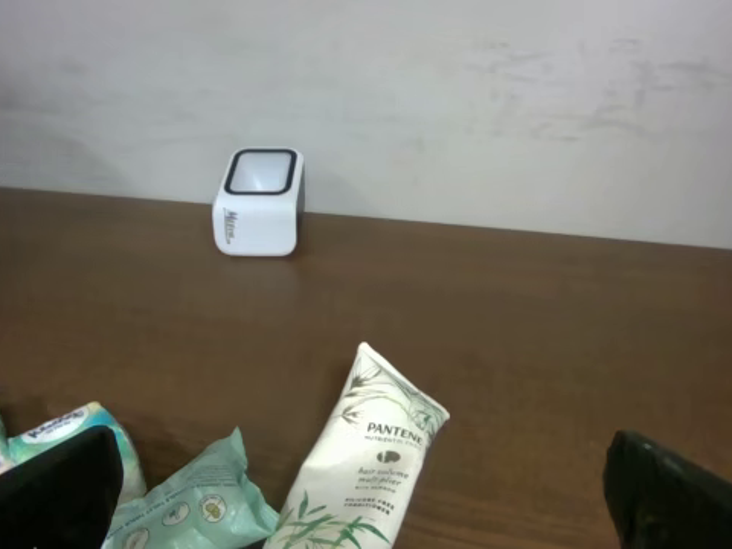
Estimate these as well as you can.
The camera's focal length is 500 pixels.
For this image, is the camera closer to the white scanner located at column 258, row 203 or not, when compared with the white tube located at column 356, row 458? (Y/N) N.
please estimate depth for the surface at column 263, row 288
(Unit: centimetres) About 48.9 centimetres.
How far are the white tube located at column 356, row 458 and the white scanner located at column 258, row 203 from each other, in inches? About 13.0 inches.
